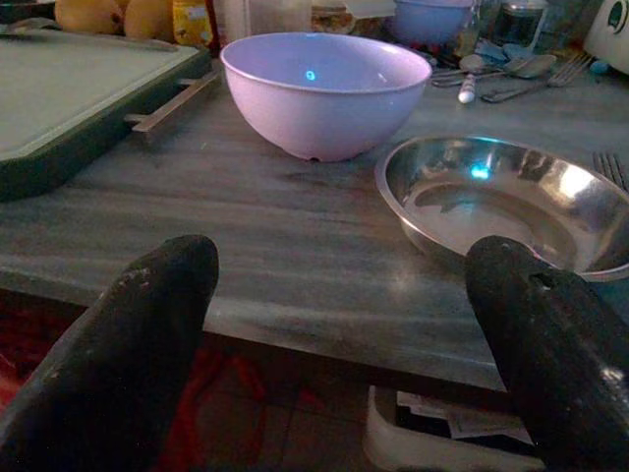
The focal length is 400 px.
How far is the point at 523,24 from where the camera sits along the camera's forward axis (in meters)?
0.56

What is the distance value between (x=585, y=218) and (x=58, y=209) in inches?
11.65

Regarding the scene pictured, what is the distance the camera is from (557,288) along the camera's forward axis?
72 mm

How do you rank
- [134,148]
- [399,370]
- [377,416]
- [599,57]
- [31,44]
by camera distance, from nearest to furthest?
[399,370] → [134,148] → [31,44] → [599,57] → [377,416]

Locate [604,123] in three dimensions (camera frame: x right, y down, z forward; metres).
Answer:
(0.272, -0.110, 0.384)

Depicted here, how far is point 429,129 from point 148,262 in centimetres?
31.0

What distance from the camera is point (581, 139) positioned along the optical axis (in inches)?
13.79

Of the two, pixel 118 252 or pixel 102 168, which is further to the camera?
pixel 102 168

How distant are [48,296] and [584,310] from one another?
8.26 inches

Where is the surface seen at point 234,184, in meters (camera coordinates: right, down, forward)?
(-0.056, -0.033, 0.249)

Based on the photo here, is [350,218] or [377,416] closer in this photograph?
[350,218]

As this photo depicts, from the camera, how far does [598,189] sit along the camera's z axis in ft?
0.75

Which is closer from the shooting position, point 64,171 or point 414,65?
point 64,171

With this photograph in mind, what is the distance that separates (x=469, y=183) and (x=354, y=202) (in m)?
0.08

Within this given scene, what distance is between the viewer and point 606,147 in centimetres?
33.8

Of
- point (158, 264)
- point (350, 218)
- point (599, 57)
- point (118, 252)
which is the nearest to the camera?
point (158, 264)

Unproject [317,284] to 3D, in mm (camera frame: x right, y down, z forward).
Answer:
(-3, 22, 187)

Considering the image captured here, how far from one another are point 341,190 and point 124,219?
12.7 cm

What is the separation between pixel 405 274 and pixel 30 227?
19.4 cm

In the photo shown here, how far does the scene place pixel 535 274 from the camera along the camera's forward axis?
77 mm

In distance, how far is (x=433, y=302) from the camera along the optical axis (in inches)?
7.24

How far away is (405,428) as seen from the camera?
630 mm

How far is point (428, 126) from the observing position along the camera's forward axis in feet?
1.14
